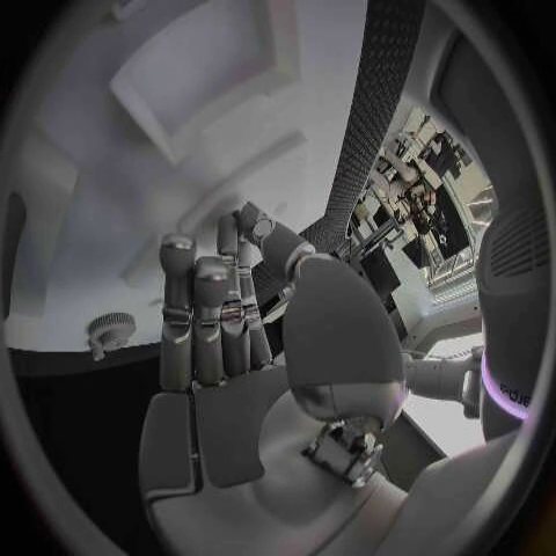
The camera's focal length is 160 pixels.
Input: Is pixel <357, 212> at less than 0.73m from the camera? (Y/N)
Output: N
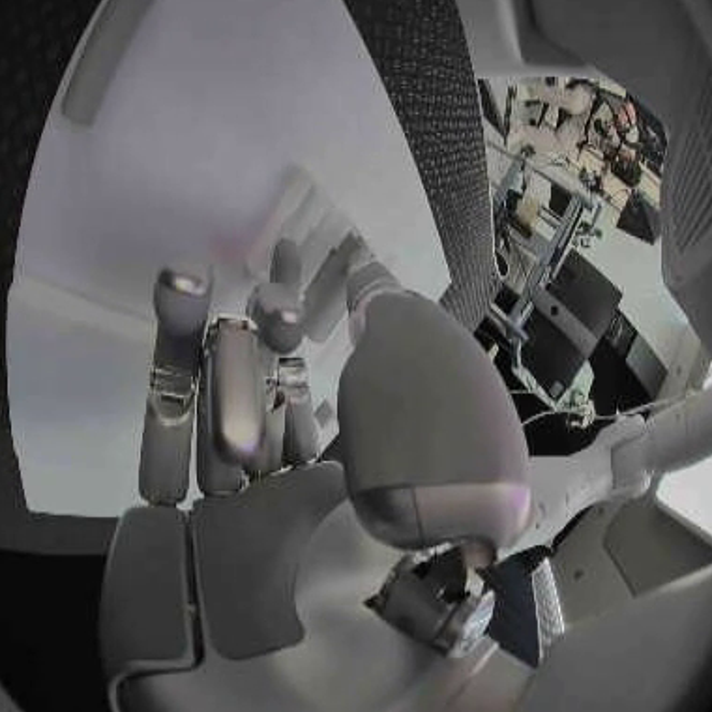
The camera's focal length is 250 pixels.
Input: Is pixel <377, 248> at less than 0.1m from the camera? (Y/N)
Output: N
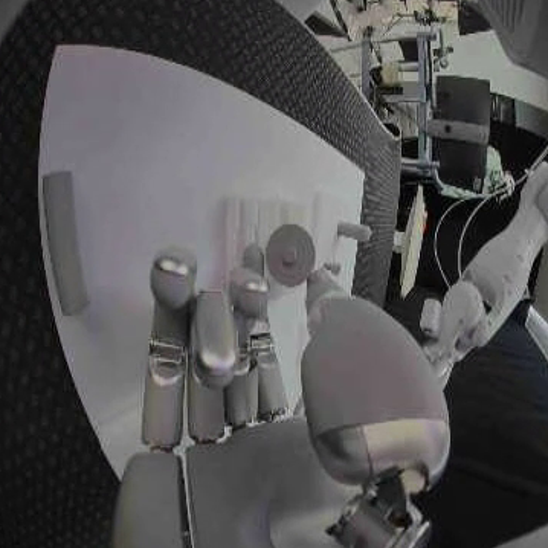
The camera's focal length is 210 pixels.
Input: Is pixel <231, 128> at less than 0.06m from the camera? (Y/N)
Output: N
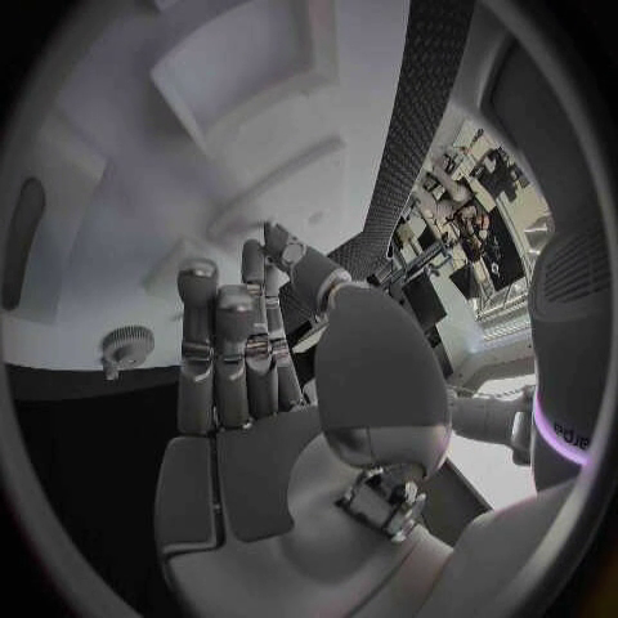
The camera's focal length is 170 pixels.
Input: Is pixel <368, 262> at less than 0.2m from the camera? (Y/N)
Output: N
